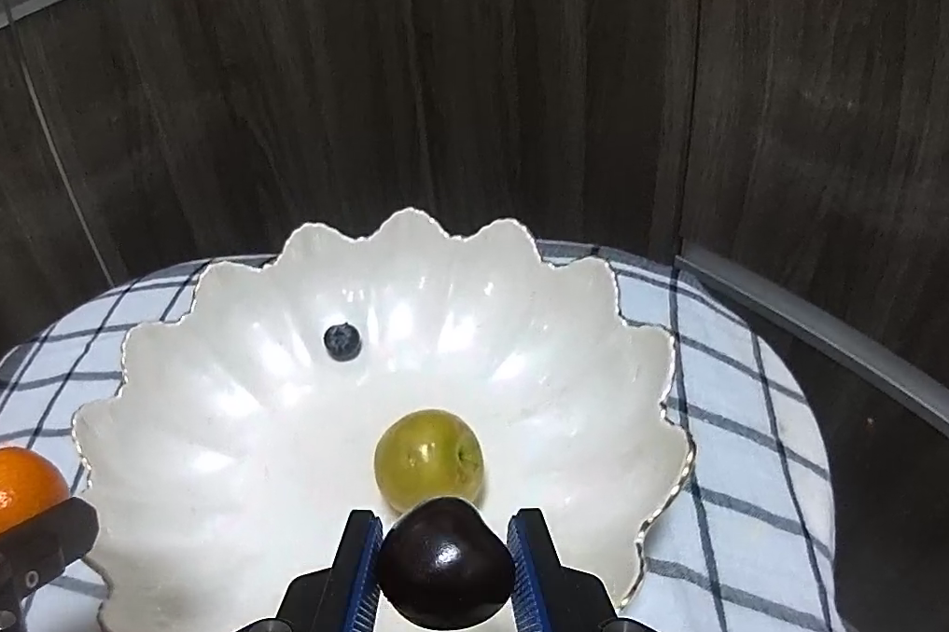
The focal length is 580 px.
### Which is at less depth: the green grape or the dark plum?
Out of the green grape and the dark plum, closest to the camera is the dark plum.

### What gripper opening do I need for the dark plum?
The dark plum measures 2.5 centimeters across.

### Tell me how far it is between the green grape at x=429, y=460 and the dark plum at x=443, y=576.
Measured point to point, the green grape and the dark plum are 13.3 centimeters apart.

